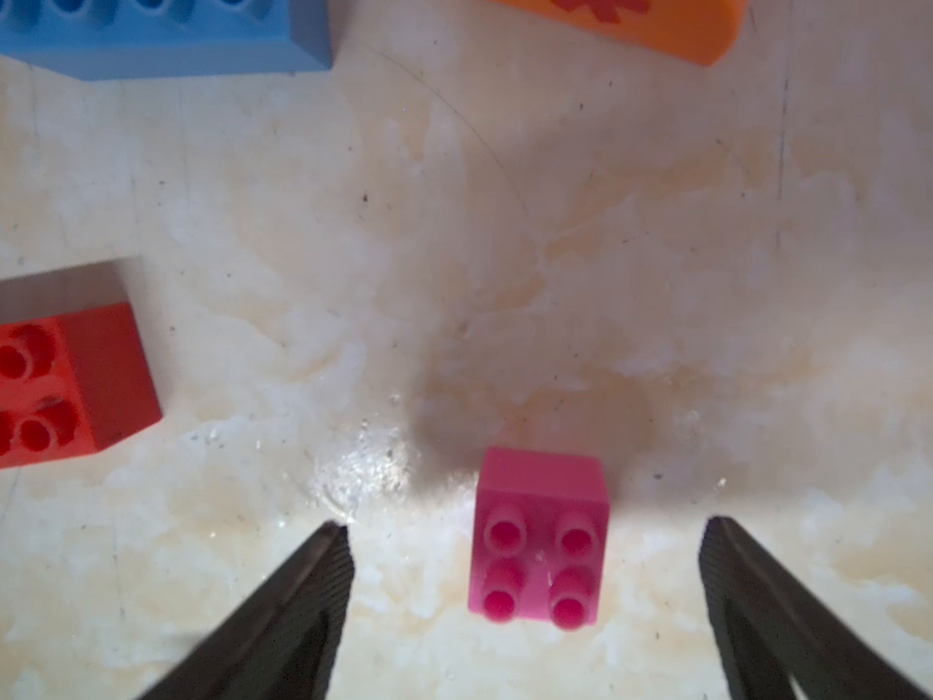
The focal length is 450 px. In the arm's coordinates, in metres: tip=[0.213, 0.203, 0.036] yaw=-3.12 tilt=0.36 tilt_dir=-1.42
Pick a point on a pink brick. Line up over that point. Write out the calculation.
Pink brick: pixel (541, 519)
Spot straight below the gripper: (526, 527)
Offset right in the picture ≈ 0.004 m
Offset up in the picture ≈ 0.001 m
Picture right, in the arm's axes = (cos(yaw), sin(yaw)) = (cos(-3.12), sin(-3.12)) = (-1.000, -0.022)
Picture up, in the arm's axes = (-sin(yaw), cos(yaw)) = (0.022, -1.000)
Move = offset right × picture right + offset up × picture up = 0.004 × (-1.000, -0.022) + 0.001 × (0.022, -1.000) = (-0.004, -0.001) m
Goal = tip + move = (0.213, 0.203) + (-0.004, -0.001) = (0.209, 0.202) m
Distance to move = √((-0.004)² + (-0.001)²) = 0.004 m
Lined up before moving (within 0.02 m)? 0.004 < 0.02, so yes
